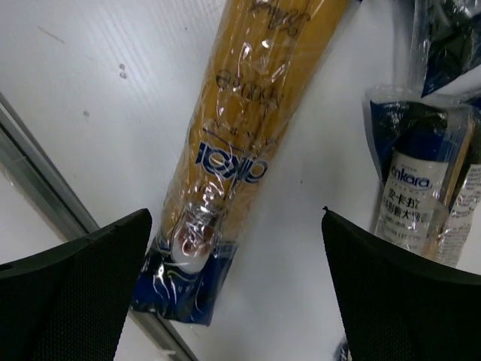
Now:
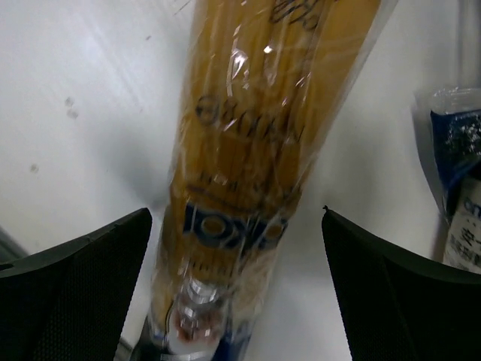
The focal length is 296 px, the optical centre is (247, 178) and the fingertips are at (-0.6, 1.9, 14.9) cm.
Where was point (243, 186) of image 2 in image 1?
[240, 132]
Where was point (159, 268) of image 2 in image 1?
[173, 194]
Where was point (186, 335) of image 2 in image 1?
[185, 246]
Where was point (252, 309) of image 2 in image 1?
[236, 233]
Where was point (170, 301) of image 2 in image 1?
[177, 217]
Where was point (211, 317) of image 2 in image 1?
[206, 232]
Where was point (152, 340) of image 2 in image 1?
[159, 250]
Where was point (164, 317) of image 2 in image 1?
[171, 231]
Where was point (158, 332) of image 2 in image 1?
[164, 244]
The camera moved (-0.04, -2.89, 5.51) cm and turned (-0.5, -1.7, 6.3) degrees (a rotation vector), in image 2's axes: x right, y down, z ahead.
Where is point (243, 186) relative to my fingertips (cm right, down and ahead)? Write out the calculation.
Match in image 1: (240, 132)
Lens distortion: small
With the camera's turn undone = (240, 132) rotated by (0.5, 1.7, -6.3) degrees = (244, 130)
Parallax in y = 130 - 186 = -56 px
Pixels from centre = 130 - 178 = -48 px
Depth = (focal length * move down - pixels from centre * move ahead) / parallax = (296 * (-2.89) - (-48) * 5.51) / (-56) = (-855.44 - (-264.48)) / (-56) = -590.96 / (-56) = 10.6 cm
Right of the camera = (x - centre x) * depth / focal length = (243 - 247) * 10.6 / 296 = -0.1 cm
Down from the camera = (y - centre y) * depth / focal length = (186 - 178) * 10.6 / 296 = 0.3 cm
Offset = (right, down, depth) - fingertips = (-0.1, 0.3, 10.6) - (-0.6, 1.9, 14.9) = (0.5, -1.6, -4.3) cm
Is that point where the fingertips would close? no
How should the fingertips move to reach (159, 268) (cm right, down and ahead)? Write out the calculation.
Match in image 1: (173, 194)
Lens distortion: small
With the camera's turn undone = (173, 194) rotated by (0.5, 1.7, -6.3) degrees = (184, 199)
Parallax in y = 199 - 268 = -69 px
Pixels from centre = 199 - 178 = 21 px
Depth = (focal length * move down - pixels from centre * move ahead) / parallax = (296 * (-2.89) - 21 * 5.51) / (-69) = (-855.44 - 115.71) / (-69) = -971.15 / (-69) = 14.1 cm
Right of the camera = (x - centre x) * depth / focal length = (159 - 247) * 14.1 / 296 = -4.2 cm
Down from the camera = (y - centre y) * depth / focal length = (268 - 178) * 14.1 / 296 = 4.3 cm
Offset = (right, down, depth) - fingertips = (-4.2, 4.3, 14.1) - (-0.6, 1.9, 14.9) = (-3.6, 2.4, -0.8) cm
Is that point where the fingertips would close? maybe
